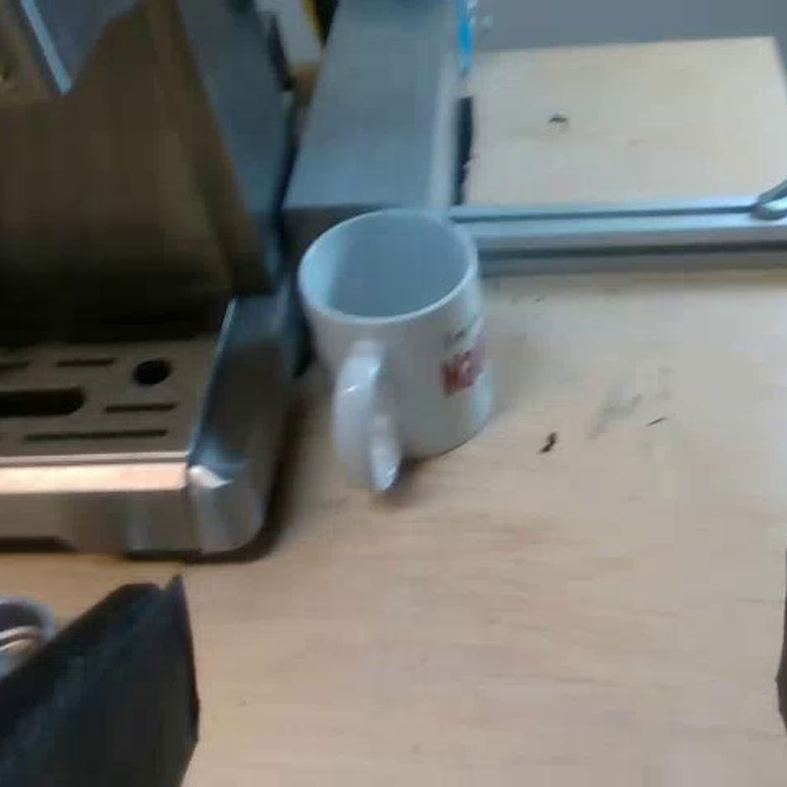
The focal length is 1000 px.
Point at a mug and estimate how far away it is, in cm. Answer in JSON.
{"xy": [407, 330], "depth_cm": 43.4}
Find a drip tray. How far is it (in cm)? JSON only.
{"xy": [72, 428], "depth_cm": 45.7}
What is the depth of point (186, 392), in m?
0.46
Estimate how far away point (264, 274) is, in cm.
50.7
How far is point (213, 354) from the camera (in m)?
0.48
